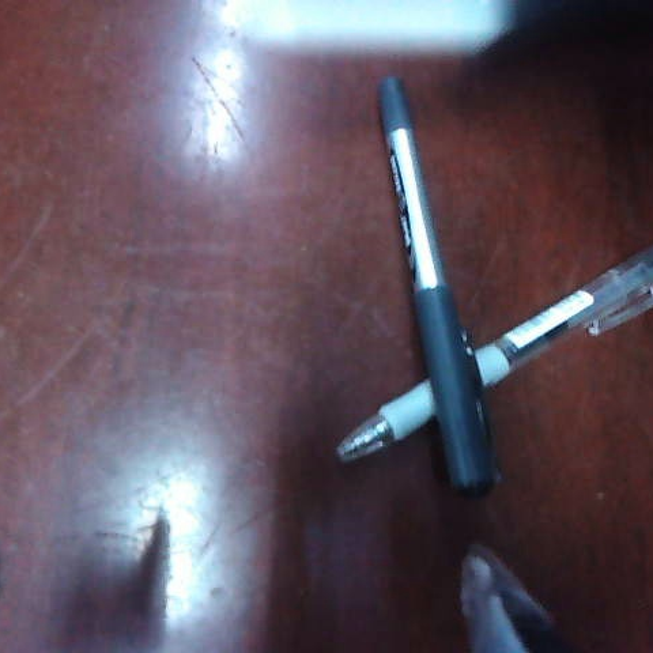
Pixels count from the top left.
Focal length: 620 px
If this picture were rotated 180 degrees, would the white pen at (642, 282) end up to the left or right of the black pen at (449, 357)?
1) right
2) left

2)

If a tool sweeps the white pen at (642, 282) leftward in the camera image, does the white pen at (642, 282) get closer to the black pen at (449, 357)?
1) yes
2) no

1)

